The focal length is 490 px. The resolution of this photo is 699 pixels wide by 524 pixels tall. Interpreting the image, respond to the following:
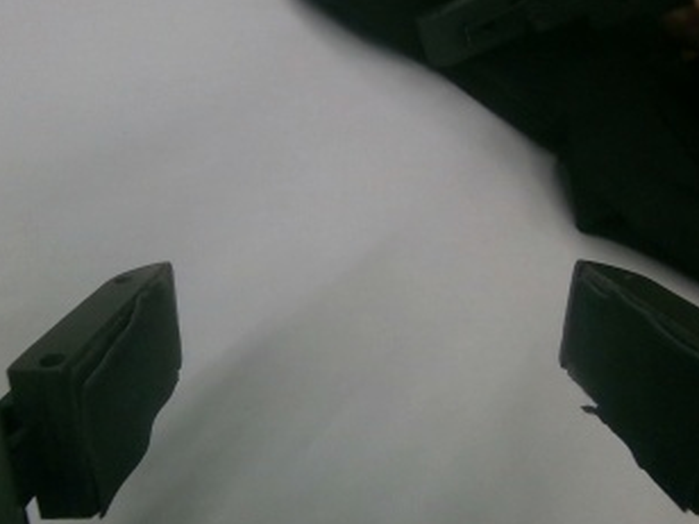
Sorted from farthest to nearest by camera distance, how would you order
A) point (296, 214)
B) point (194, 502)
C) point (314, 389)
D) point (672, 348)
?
point (296, 214) > point (314, 389) > point (194, 502) > point (672, 348)

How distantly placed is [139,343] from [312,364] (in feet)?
0.22

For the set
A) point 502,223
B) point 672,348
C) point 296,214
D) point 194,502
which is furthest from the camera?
point 502,223

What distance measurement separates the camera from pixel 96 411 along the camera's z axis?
0.07m

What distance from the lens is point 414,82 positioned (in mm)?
218

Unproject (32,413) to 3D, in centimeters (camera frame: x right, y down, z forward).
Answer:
(-4.1, 2.0, 6.1)

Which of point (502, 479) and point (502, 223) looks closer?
point (502, 479)

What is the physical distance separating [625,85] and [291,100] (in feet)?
0.48

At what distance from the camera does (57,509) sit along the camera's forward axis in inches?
2.57

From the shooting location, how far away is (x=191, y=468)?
0.387 ft

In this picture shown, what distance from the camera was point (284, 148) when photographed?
7.02 inches

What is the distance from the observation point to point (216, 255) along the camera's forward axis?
0.15 metres

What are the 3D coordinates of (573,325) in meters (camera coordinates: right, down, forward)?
(0.042, 0.012, 0.096)

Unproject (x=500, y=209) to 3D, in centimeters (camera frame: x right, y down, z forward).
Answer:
(5.7, -2.0, 19.1)

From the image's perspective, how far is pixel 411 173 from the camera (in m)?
0.19

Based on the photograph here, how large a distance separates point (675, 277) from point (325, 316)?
0.470 ft

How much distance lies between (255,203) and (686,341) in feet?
0.41

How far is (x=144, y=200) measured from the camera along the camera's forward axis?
0.15 m

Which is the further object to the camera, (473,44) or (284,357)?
(473,44)

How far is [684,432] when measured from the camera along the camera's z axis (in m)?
0.07

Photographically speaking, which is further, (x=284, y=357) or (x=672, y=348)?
(x=284, y=357)

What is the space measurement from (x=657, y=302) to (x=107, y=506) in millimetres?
89

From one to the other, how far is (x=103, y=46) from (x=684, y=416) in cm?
20.6
